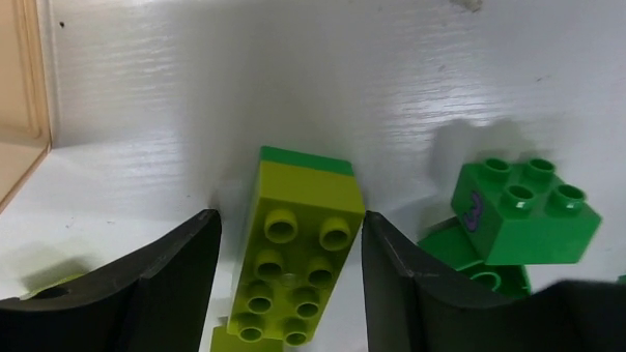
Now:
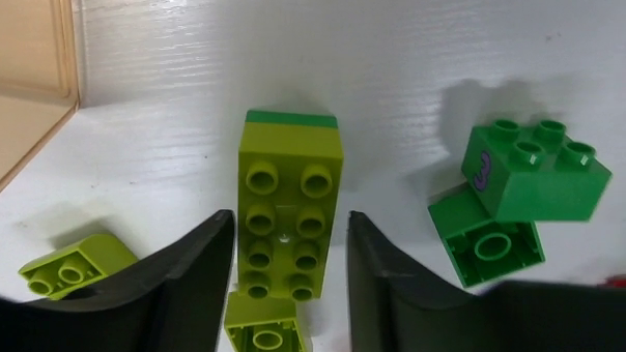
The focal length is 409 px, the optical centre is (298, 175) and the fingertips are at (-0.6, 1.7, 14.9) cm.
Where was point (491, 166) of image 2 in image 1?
[482, 207]
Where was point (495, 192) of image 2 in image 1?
[487, 235]
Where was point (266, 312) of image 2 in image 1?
out of view
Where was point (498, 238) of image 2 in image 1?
[487, 275]
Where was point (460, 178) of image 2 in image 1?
[449, 214]
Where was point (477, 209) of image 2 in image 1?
[467, 249]
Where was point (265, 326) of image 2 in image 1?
out of view
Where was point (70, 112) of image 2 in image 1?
[43, 153]
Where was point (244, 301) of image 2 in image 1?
[232, 341]
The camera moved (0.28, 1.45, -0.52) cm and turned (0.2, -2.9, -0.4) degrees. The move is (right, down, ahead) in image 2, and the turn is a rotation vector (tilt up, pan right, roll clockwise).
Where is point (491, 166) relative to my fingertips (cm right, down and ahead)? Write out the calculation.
In image 1: (482, 207)
Lens distortion: small
With the camera's turn undone = (482, 207) rotated by (-0.2, 2.9, 0.4) degrees = (507, 211)
Parallax in y = 211 - 166 = 45 px
Pixels from centre = 211 - 175 = 36 px
Depth = (focal length * move down - pixels from centre * move ahead) / parallax = (409 * 1.45 - 36 * (-0.52)) / 45 = (593.05 - (-18.72)) / 45 = 611.77 / 45 = 13.6 cm
Right of the camera = (x - centre x) * depth / focal length = (491 - 298) * 13.6 / 409 = 6.4 cm
Down from the camera = (y - centre y) * depth / focal length = (166 - 175) * 13.6 / 409 = -0.3 cm
From the fingertips = (right, down, depth) - fingertips = (6.4, -0.3, 13.6) - (-0.6, 1.7, 14.9) = (7.0, -2.0, -1.3) cm
Would the fingertips close on that exact spot? no
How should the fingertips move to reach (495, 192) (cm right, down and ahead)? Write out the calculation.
In image 1: (487, 235)
Lens distortion: small
With the camera's turn undone = (487, 235) rotated by (-0.2, 2.9, 0.4) degrees = (512, 239)
Parallax in y = 239 - 192 = 47 px
Pixels from centre = 239 - 175 = 64 px
Depth = (focal length * move down - pixels from centre * move ahead) / parallax = (409 * 1.45 - 64 * (-0.52)) / 47 = (593.05 - (-33.28)) / 47 = 626.33 / 47 = 13.3 cm
Right of the camera = (x - centre x) * depth / focal length = (495 - 298) * 13.3 / 409 = 6.4 cm
Down from the camera = (y - centre y) * depth / focal length = (192 - 175) * 13.3 / 409 = 0.6 cm
From the fingertips = (right, down, depth) - fingertips = (6.4, 0.6, 13.3) - (-0.6, 1.7, 14.9) = (7.0, -1.1, -1.6) cm
Would the fingertips close on that exact spot? no
